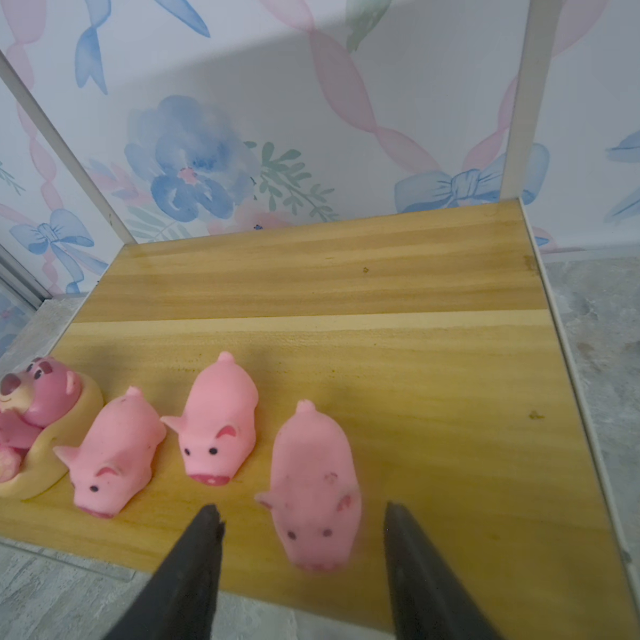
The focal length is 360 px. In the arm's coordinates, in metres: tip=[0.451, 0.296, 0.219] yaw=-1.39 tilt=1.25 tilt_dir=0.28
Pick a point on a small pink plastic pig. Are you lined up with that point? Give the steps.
Small pink plastic pig: at (313, 496)
Going straight down, the gripper lands at: (327, 547)
Gap right in the image ~ -0.003 m
Gap up in the image ~ 0.012 m
Image right, in the arm's axes = (cos(yaw), sin(yaw)) = (cos(-1.39), sin(-1.39)) = (0.180, -0.984)
Image up, in the arm's axes = (-sin(yaw), cos(yaw)) = (0.984, 0.180)
Move = gap right * image right + gap up * image up = -0.003 * (0.180, -0.984) + 0.012 * (0.984, 0.180) = (0.011, 0.005) m
New position = tip + move = (0.451, 0.296) + (0.011, 0.005) = (0.462, 0.301) m
Distance to move = sqrt(0.011**2 + 0.005**2) = 0.012 m
Lined up (within 0.02 m)? 0.012 < 0.02, so yes
